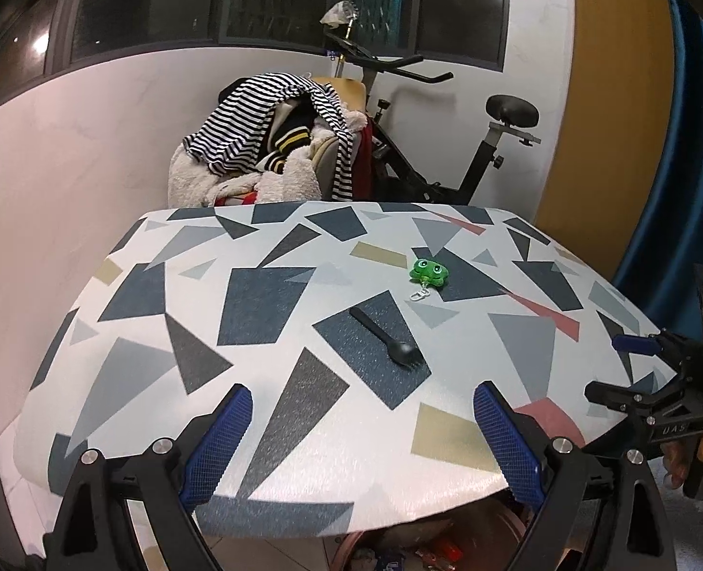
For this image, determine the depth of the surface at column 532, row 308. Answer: The camera is 14.0 in from the surface at column 532, row 308.
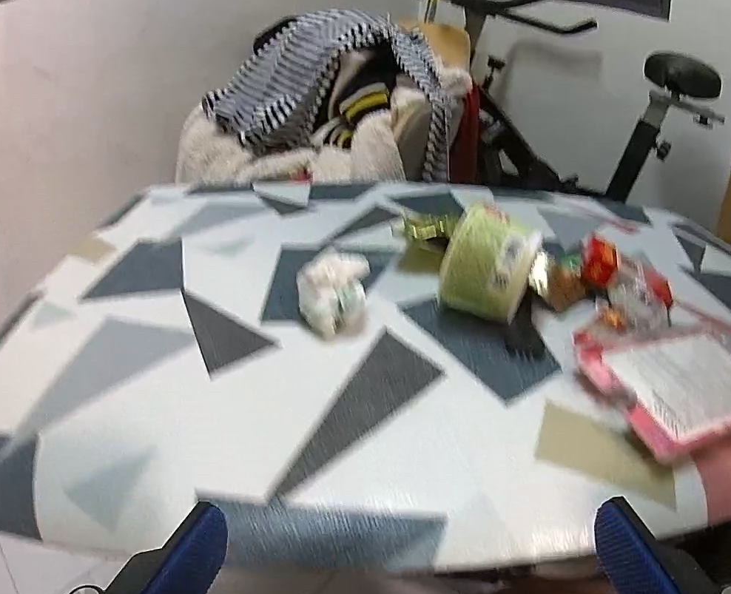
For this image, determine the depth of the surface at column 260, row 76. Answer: The camera is 37.0 in from the surface at column 260, row 76.
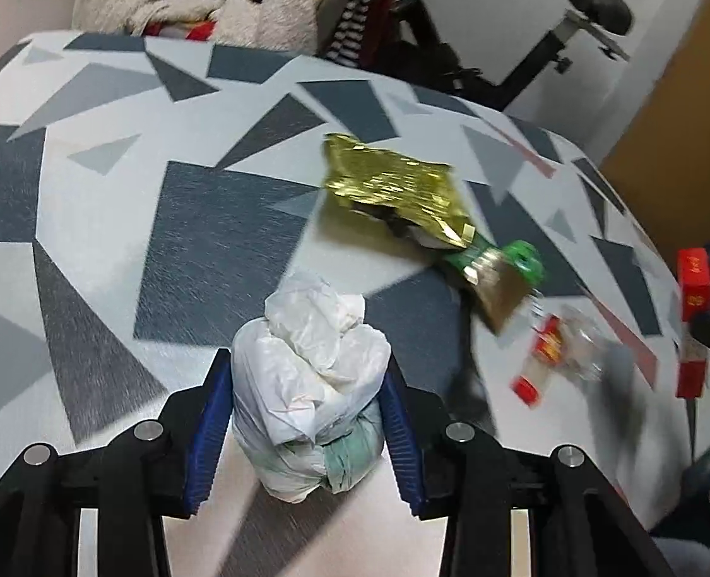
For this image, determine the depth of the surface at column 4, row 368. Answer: The camera is 5.3 in from the surface at column 4, row 368.
